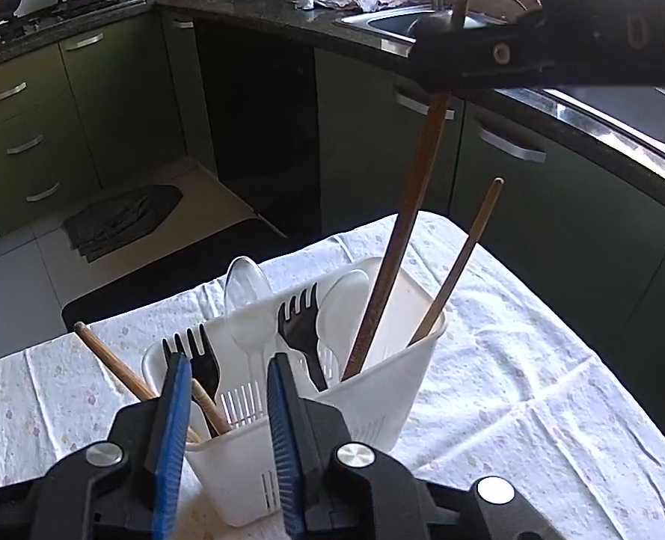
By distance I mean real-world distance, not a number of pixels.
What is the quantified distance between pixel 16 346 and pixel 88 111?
0.92 meters

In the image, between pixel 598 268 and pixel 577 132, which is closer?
pixel 577 132

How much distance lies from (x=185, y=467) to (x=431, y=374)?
21.8cm

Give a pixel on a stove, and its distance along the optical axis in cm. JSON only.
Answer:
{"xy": [37, 13], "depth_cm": 144.9}

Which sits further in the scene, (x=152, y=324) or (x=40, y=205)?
(x=40, y=205)

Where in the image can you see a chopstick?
(111,361)

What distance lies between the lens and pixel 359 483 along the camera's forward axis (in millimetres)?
75

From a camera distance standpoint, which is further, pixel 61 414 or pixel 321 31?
pixel 321 31

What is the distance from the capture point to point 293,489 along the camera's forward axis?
76mm

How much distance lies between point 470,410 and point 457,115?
551 millimetres

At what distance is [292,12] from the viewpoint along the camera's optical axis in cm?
105.7

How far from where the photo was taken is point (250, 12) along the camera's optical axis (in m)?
1.09

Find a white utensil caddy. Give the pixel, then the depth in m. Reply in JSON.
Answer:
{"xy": [372, 401], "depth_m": 0.233}

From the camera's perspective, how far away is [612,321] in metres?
0.67

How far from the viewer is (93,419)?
0.34 metres

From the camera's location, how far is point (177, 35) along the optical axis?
55.86 inches

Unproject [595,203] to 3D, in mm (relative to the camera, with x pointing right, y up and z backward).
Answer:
(406, 93, -612)

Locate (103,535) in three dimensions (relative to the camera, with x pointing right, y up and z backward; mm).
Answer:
(-35, -44, -59)

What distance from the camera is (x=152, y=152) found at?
1.79m

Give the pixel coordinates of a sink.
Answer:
(641,117)

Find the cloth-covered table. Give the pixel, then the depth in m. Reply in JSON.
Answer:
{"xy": [567, 438], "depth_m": 0.341}

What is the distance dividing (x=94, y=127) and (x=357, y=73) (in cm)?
116.8
